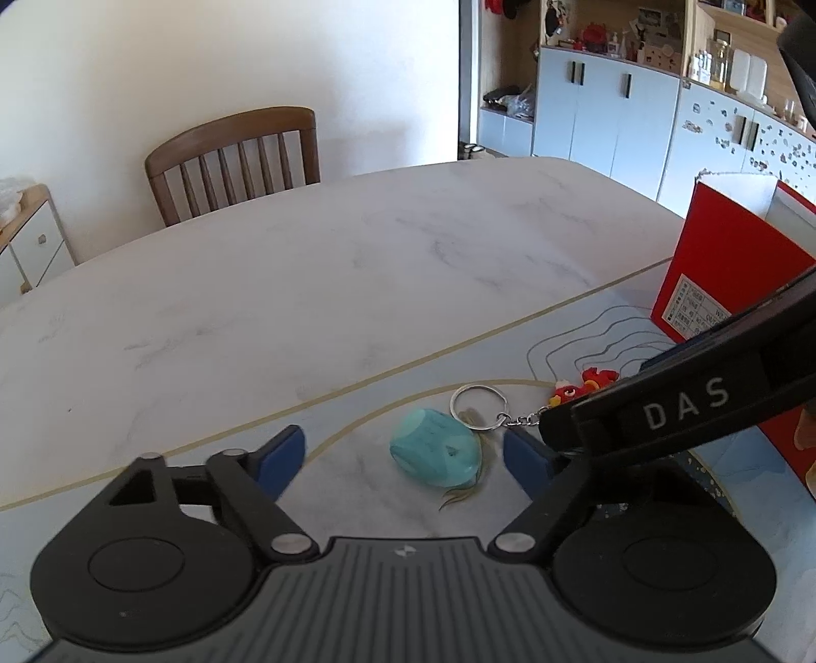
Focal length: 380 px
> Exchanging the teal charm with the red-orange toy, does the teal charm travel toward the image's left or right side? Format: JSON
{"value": "right"}
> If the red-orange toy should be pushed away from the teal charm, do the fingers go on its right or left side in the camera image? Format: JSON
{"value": "left"}
